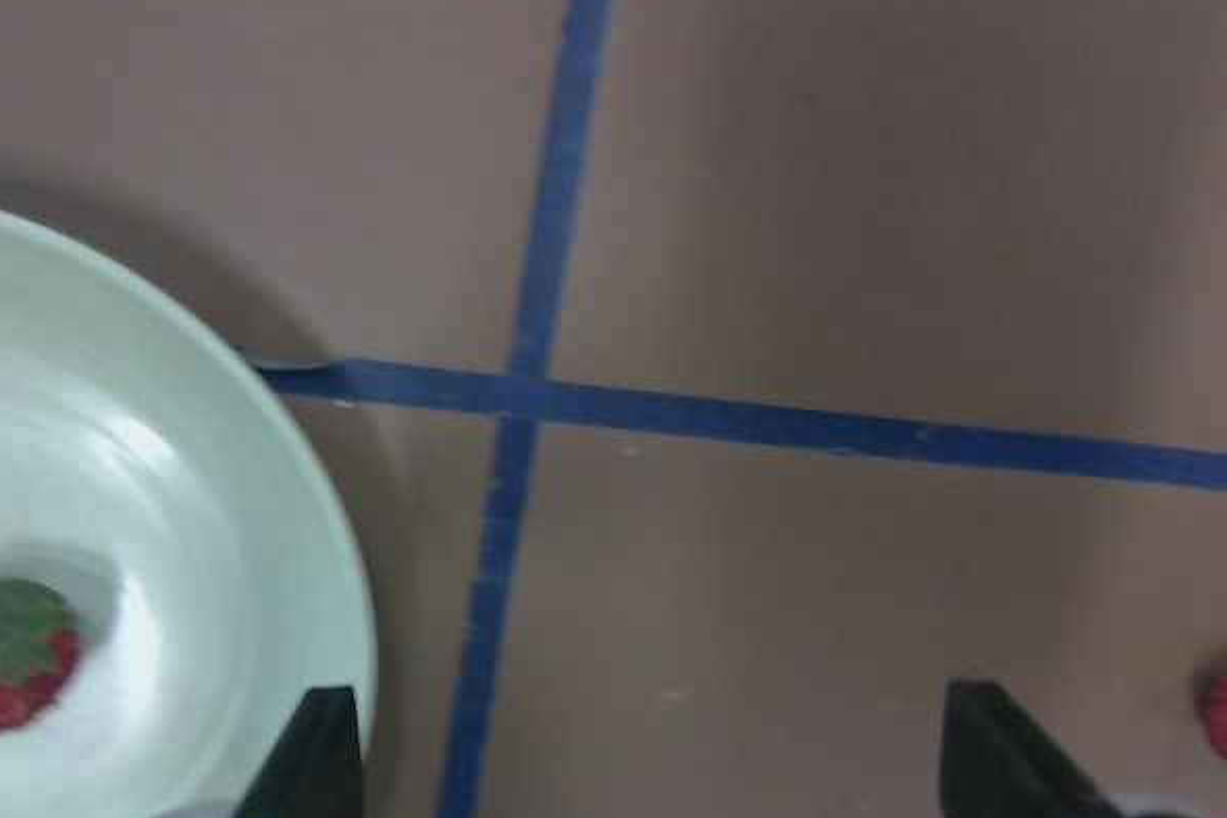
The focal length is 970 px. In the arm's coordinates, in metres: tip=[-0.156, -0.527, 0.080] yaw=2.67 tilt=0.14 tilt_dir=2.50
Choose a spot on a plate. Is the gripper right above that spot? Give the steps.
Plate: at (92, 450)
Spot straight below the gripper: (586, 557)
Offset right in the picture ≈ -0.108 m
Offset up in the picture ≈ 0.033 m
Picture right, in the arm's axes = (cos(yaw), sin(yaw)) = (cos(2.67), sin(2.67)) = (-0.891, 0.454)
Picture up, in the arm's axes = (-sin(yaw), cos(yaw)) = (-0.454, -0.891)
Move = offset right · picture right + offset up · picture up = -0.108 · (-0.891, 0.454) + 0.033 · (-0.454, -0.891) = (0.081, -0.078) m
Goal = tip + move = (-0.156, -0.527) + (0.081, -0.078) = (-0.075, -0.605) m
Length of the move = √(0.081² + (-0.078)²) = 0.112 m
Lined up (within 0.02 m)? 0.112 ≥ 0.02, so no
